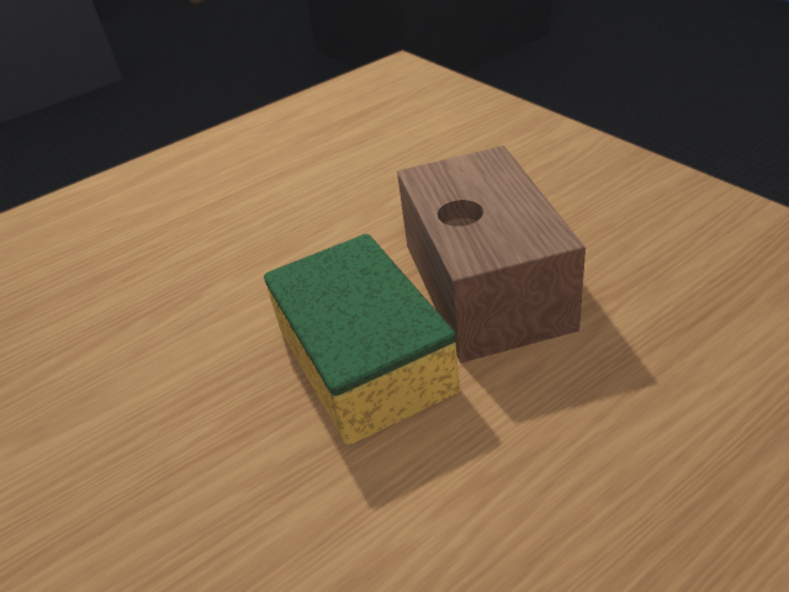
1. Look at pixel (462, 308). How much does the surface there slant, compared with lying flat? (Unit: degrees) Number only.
89
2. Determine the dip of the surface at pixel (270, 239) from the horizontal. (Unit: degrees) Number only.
0
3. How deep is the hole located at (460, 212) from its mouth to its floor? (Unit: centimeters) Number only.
1.1
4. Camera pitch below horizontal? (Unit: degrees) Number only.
41
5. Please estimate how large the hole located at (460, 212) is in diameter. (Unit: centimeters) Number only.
2.3
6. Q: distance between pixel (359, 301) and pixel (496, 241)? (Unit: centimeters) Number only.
6.8
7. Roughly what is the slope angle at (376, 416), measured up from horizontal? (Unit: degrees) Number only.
90
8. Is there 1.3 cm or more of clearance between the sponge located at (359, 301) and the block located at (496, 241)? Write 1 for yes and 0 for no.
0
